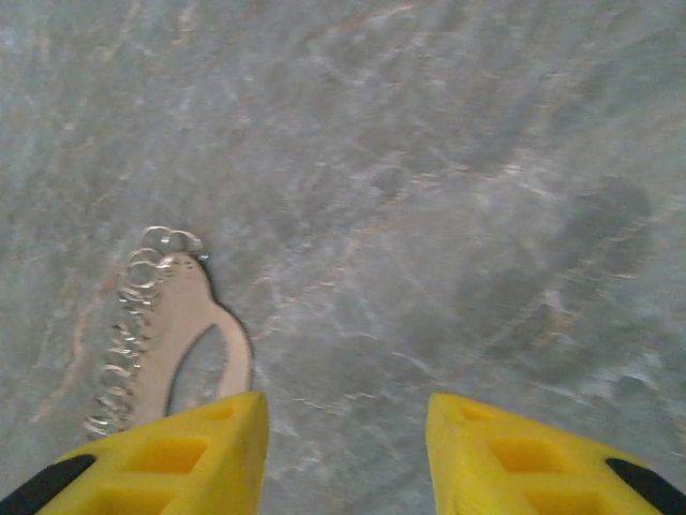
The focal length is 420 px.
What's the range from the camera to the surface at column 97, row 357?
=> About 27.3 centimeters.
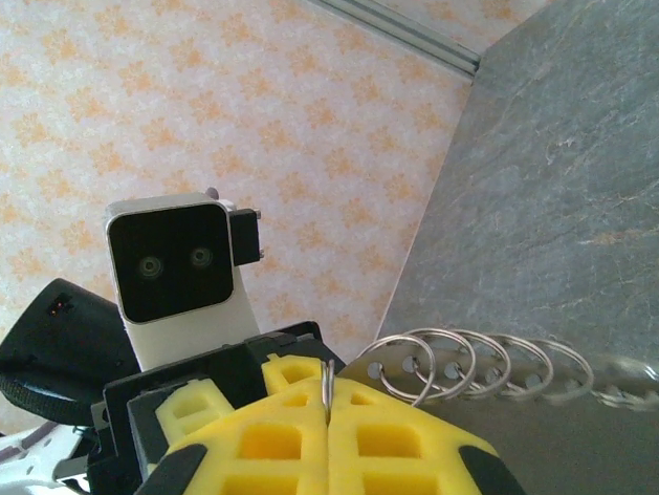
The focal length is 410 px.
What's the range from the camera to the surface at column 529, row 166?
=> About 43.5 centimeters.
